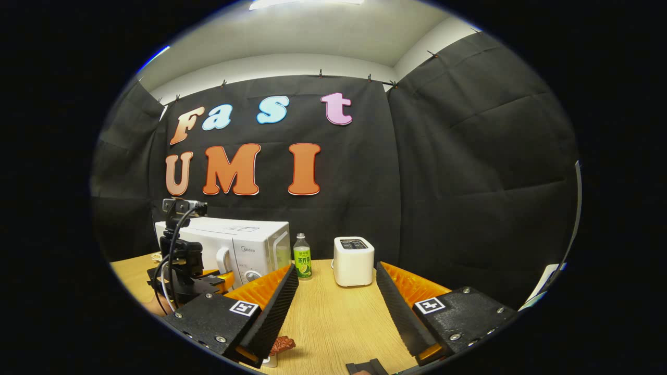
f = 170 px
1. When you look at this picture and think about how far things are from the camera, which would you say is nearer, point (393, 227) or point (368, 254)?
point (368, 254)
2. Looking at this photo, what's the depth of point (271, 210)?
79.5 cm
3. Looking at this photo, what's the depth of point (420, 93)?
73.1 cm
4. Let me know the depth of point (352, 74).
118.6 cm
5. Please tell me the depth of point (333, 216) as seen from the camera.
83.7 cm
